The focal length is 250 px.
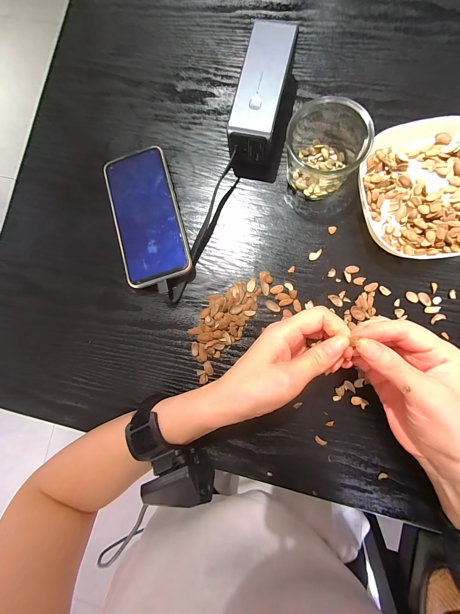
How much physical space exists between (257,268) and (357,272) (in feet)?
0.363

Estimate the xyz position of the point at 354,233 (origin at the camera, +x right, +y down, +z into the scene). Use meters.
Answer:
(0.142, -0.084, 0.289)

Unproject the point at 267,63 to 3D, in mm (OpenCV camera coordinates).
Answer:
(38, -246, 256)

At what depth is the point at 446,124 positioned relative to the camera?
0.274 m

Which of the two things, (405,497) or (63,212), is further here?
(63,212)

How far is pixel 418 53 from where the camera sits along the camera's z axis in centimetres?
30.0

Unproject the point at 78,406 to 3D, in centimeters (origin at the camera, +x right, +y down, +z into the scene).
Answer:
(-18.3, 12.0, 30.6)

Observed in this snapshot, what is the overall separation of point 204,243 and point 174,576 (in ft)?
1.001

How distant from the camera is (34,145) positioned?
1.077 ft

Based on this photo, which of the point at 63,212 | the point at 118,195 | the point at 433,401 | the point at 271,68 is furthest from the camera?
the point at 63,212

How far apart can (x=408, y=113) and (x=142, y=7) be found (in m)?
0.365

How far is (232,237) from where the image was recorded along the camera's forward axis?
0.303 meters

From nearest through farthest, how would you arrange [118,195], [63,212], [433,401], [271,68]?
[433,401]
[271,68]
[118,195]
[63,212]

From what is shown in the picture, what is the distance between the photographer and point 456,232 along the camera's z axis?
257mm

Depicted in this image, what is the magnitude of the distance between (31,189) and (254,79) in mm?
298

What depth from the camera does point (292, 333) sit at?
205mm

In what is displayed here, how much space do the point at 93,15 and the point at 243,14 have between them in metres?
0.198

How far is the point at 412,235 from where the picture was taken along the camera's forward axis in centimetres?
26.9

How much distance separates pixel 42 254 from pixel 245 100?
30.1 centimetres

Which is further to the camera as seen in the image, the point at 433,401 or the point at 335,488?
the point at 335,488

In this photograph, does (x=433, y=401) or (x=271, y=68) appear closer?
(x=433, y=401)

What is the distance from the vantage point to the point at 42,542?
20.8 centimetres

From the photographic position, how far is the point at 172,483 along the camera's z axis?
0.220 metres
